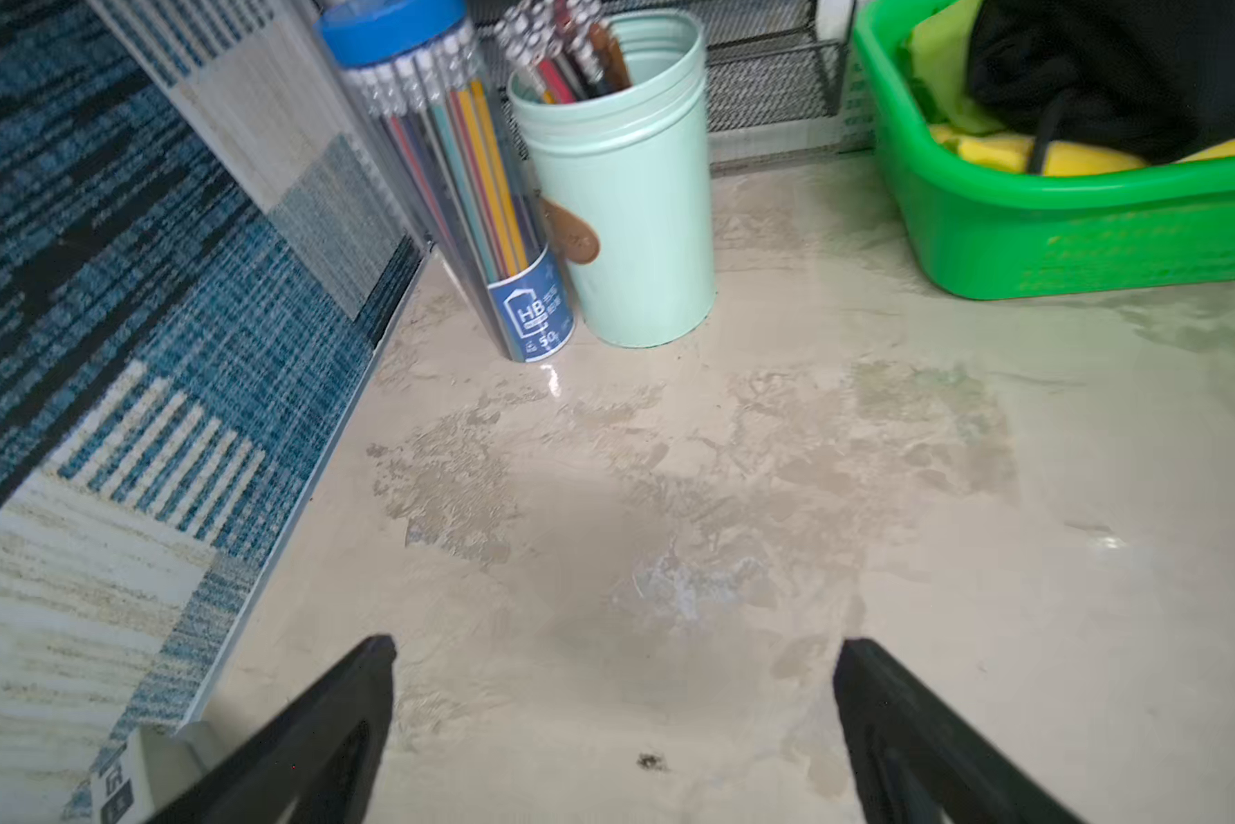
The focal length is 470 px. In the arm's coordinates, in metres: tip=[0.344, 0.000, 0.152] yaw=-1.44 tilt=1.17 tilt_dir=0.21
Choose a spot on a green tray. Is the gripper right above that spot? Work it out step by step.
Green tray: pixel (1005, 234)
Spot straight below the gripper: (693, 742)
Offset right in the image ≈ 0.191 m
Offset up in the image ≈ 0.199 m
Image right, in the arm's axes = (cos(yaw), sin(yaw)) = (cos(-1.44), sin(-1.44)) = (0.130, -0.991)
Image up, in the arm's axes = (-sin(yaw), cos(yaw)) = (0.991, 0.130)
Move = offset right · image right + offset up · image up = 0.191 · (0.130, -0.991) + 0.199 · (0.991, 0.130) = (0.222, -0.163) m
Goal = tip + move = (0.344, 0.000) + (0.222, -0.163) = (0.566, -0.163) m
Length of the move = √(0.222² + (-0.163)²) = 0.275 m
Lined up (within 0.02 m)? 0.275 ≥ 0.02, so no
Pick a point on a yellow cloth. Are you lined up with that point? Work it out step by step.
Yellow cloth: pixel (1000, 151)
Spot straight below the gripper: (693, 742)
Offset right in the image ≈ 0.181 m
Offset up in the image ≈ 0.211 m
Image right, in the arm's axes = (cos(yaw), sin(yaw)) = (cos(-1.44), sin(-1.44)) = (0.130, -0.991)
Image up, in the arm's axes = (-sin(yaw), cos(yaw)) = (0.991, 0.130)
Move = offset right · image right + offset up · image up = 0.181 · (0.130, -0.991) + 0.211 · (0.991, 0.130) = (0.233, -0.152) m
Goal = tip + move = (0.344, 0.000) + (0.233, -0.152) = (0.577, -0.152) m
Length of the move = √(0.233² + (-0.152)²) = 0.278 m
Lined up (within 0.02 m)? 0.278 ≥ 0.02, so no
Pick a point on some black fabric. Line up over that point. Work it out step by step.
Black fabric: pixel (1180, 70)
Spot straight below the gripper: (693, 742)
Offset right in the image ≈ 0.215 m
Offset up in the image ≈ 0.179 m
Image right, in the arm's axes = (cos(yaw), sin(yaw)) = (cos(-1.44), sin(-1.44)) = (0.130, -0.991)
Image up, in the arm's axes = (-sin(yaw), cos(yaw)) = (0.991, 0.130)
Move = offset right · image right + offset up · image up = 0.215 · (0.130, -0.991) + 0.179 · (0.991, 0.130) = (0.205, -0.190) m
Goal = tip + move = (0.344, 0.000) + (0.205, -0.190) = (0.549, -0.190) m
Length of the move = √(0.205² + (-0.190)²) = 0.280 m
Already lined up (within 0.02 m)? 0.280 ≥ 0.02, so no
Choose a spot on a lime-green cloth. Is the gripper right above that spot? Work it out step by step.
Lime-green cloth: pixel (941, 38)
Spot straight below the gripper: (693, 742)
Offset right in the image ≈ 0.215 m
Offset up in the image ≈ 0.361 m
Image right, in the arm's axes = (cos(yaw), sin(yaw)) = (cos(-1.44), sin(-1.44)) = (0.130, -0.991)
Image up, in the arm's axes = (-sin(yaw), cos(yaw)) = (0.991, 0.130)
Move = offset right · image right + offset up · image up = 0.215 · (0.130, -0.991) + 0.361 · (0.991, 0.130) = (0.386, -0.166) m
Goal = tip + move = (0.344, 0.000) + (0.386, -0.166) = (0.730, -0.166) m
Length of the move = √(0.386² + (-0.166)²) = 0.420 m
Lined up (within 0.02 m)? 0.420 ≥ 0.02, so no
